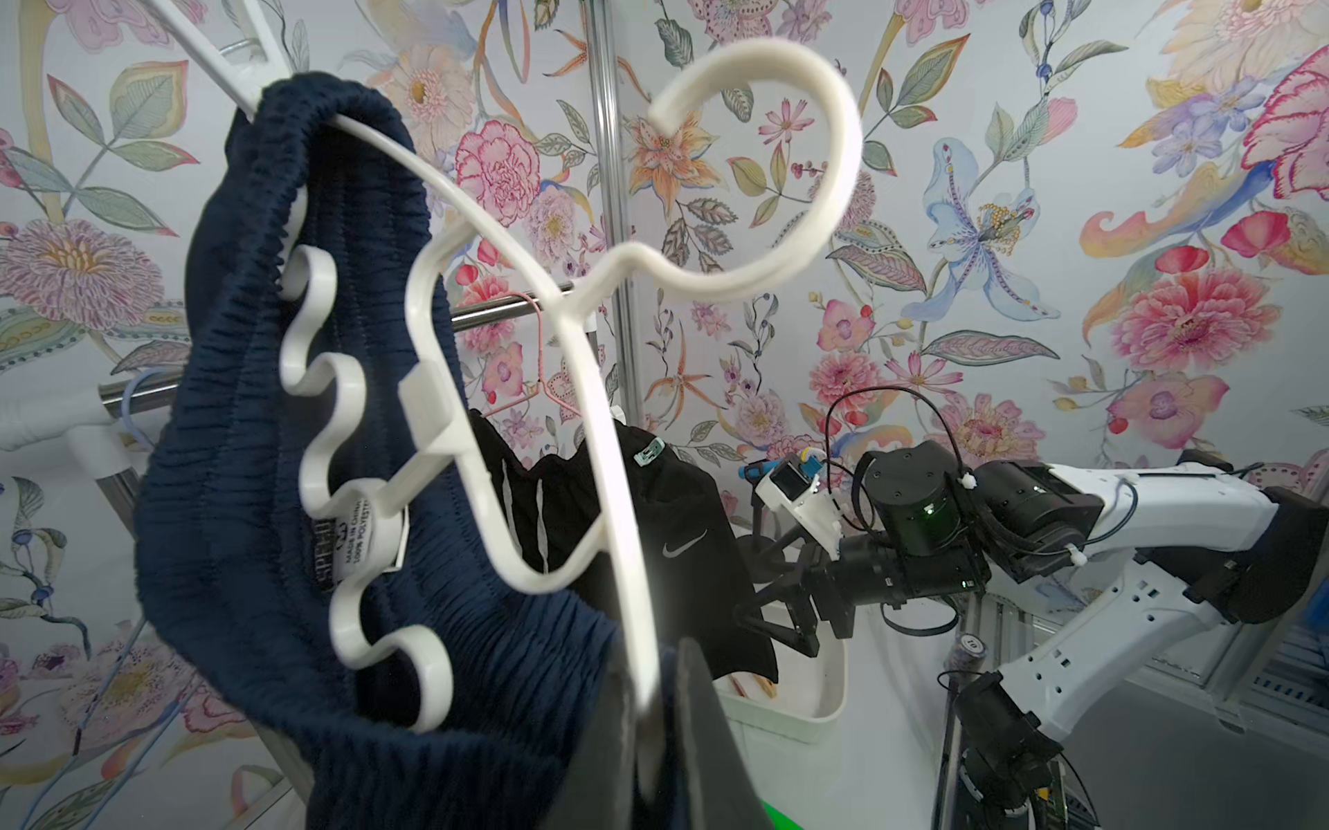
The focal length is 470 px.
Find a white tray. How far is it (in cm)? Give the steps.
Pixel: (805, 698)
Endpoints: (745, 724), (846, 659)
Size in the image = √((846 - 745)² + (724 - 659)²) = 120 px
Physical size ≈ 16.8 cm
Depth = focal length × physical size / size in the image = 470 × 16.8 / 120 = 65.8 cm
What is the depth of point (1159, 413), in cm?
60.3
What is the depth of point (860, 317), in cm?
77.3
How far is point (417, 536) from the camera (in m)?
0.149
